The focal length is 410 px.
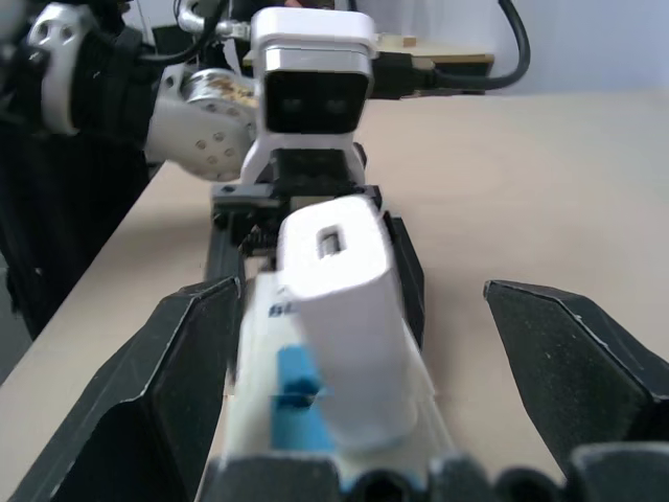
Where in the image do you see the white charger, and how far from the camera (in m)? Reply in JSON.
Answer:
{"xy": [341, 315], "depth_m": 0.095}

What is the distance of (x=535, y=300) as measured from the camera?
8.2cm

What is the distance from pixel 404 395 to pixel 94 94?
21.7 cm

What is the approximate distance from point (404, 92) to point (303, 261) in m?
0.117

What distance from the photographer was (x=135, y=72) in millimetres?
222

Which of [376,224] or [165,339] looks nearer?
[165,339]

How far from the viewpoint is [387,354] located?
0.331 ft

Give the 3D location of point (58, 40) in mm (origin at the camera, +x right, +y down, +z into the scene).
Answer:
(-136, -105, 205)

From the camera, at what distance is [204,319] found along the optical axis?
0.261 ft

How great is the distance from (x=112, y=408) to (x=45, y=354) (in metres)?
0.162

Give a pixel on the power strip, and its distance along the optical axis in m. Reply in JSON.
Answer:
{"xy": [266, 377], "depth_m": 0.132}

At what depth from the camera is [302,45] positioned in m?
0.156

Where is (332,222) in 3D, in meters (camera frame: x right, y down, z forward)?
(0.001, -0.008, 0.114)

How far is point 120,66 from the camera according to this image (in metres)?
0.218

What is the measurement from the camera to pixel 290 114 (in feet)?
0.573

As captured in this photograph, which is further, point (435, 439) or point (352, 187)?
point (352, 187)

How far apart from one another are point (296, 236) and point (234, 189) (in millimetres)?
82

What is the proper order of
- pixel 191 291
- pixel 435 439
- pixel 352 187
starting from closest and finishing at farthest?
pixel 191 291 < pixel 435 439 < pixel 352 187

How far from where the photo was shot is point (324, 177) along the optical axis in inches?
7.25
